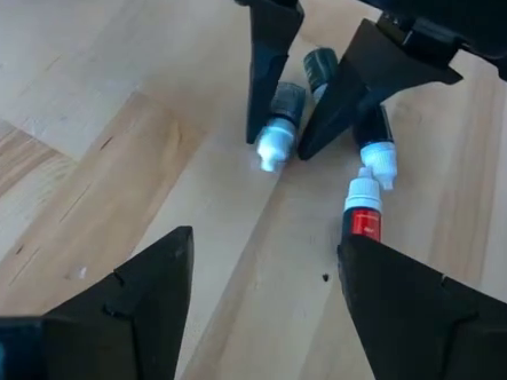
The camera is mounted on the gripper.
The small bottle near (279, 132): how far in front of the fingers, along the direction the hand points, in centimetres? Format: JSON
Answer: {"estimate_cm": 9.3}
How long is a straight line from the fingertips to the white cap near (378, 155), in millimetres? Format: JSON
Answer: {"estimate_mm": 122}
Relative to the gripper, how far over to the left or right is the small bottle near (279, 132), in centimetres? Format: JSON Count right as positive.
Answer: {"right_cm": 1.2}
